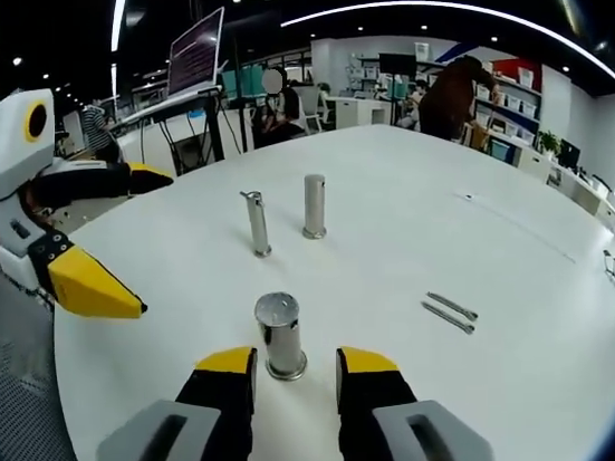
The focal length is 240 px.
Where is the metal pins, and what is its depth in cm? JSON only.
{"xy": [280, 336], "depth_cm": 10.0}
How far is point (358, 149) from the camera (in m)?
0.528
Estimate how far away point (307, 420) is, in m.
0.108
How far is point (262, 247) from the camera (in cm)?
22.5
